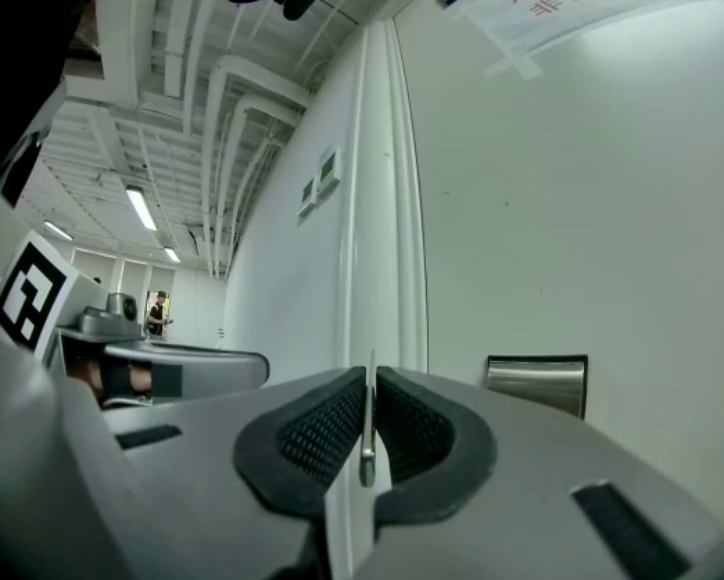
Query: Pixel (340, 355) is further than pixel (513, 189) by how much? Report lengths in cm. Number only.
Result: 11.5
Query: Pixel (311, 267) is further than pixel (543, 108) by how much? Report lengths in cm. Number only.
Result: 32.2
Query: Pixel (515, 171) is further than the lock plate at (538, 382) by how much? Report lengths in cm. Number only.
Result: 2.4
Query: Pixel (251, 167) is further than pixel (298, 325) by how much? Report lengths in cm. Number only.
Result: 77.9
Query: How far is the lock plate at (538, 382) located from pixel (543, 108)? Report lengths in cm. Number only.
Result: 21.5
